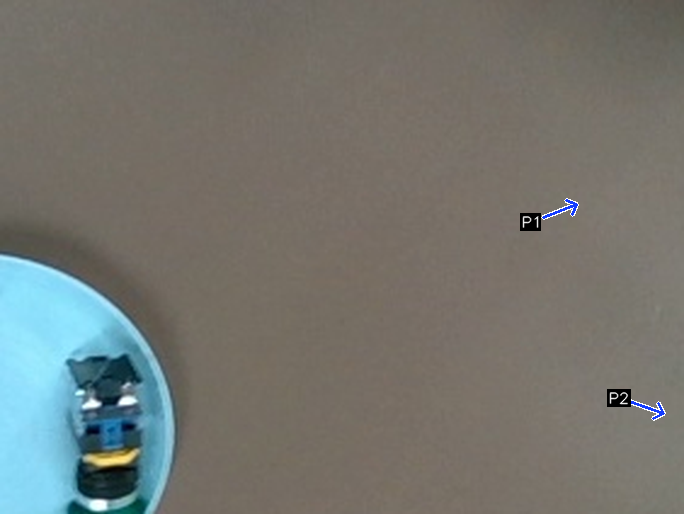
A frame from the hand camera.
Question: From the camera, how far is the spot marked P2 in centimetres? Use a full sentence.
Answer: From the look of it, the spot marked P2 is 56.2cm from the camera.

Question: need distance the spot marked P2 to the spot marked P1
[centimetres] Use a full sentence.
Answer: The spot marked P2 and the spot marked P1 sit about 14.9cm from each other.

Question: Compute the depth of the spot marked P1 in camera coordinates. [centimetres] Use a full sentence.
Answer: The camera is separated from the spot marked P1 by 50.1cm.

